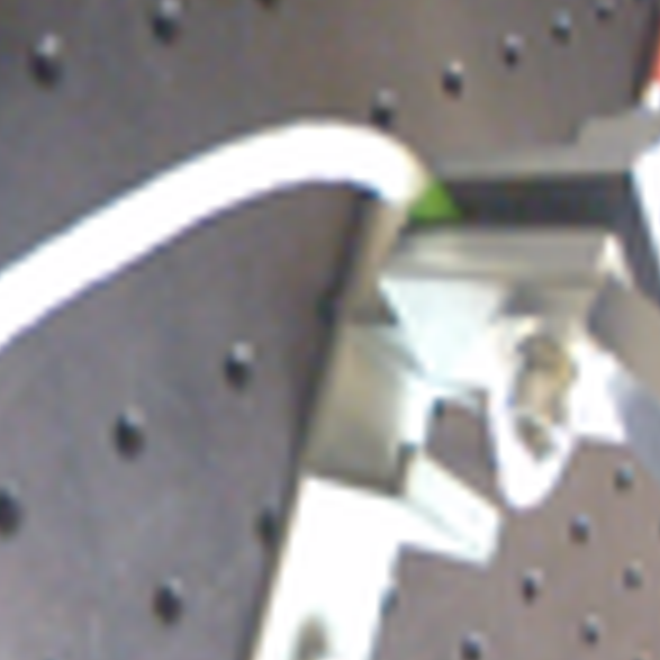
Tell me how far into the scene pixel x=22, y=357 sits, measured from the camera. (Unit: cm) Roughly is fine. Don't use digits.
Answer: Sixteen centimetres.
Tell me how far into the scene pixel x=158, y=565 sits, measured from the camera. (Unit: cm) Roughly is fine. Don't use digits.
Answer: Seventeen centimetres.
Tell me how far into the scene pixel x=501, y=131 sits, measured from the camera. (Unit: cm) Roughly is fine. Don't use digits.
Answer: Twenty-four centimetres.
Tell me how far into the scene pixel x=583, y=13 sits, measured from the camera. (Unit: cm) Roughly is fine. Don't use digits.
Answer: Twenty-seven centimetres.
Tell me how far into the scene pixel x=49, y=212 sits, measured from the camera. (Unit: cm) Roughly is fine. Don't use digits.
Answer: Sixteen centimetres.
